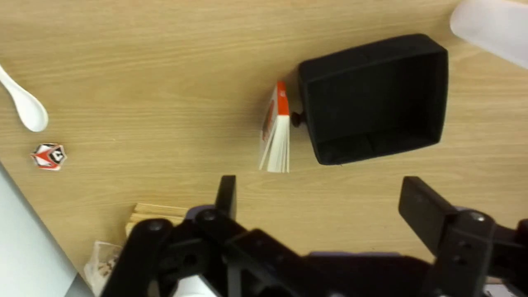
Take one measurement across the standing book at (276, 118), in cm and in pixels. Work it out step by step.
Actual span ≈ 12.9 cm
Edge pixels: (273, 172), (279, 81)
Apparent span = √((279 - 273)² + (172 - 81)²) = 91 px
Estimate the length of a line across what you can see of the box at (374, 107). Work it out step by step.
Actual span ≈ 15.2 cm
Edge pixels: (360, 46), (385, 155)
Apparent span = √((385 - 360)² + (155 - 46)²) = 112 px
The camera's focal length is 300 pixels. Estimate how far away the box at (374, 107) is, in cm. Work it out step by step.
Depth = focal length · actual span / apparent span = 300 · 15.2 / 112 = 40.7 cm
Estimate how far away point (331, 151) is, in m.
0.448
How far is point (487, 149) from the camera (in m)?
0.492
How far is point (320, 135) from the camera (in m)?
0.467
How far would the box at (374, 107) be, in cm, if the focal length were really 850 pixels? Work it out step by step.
Depth = focal length · actual span / apparent span = 850 · 15.2 / 112 = 115.4 cm
